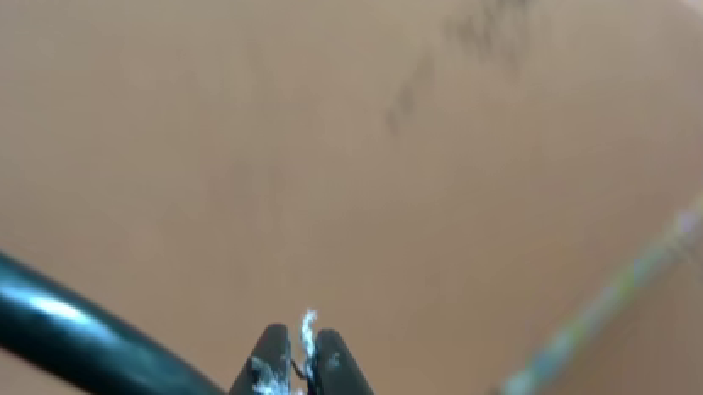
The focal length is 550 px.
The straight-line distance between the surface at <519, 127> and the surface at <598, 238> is 35.7 cm.
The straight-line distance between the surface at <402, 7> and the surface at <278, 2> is 10.9 cm.
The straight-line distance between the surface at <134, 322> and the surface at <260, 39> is 32.4 cm.
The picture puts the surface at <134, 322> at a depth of 55.4 cm.
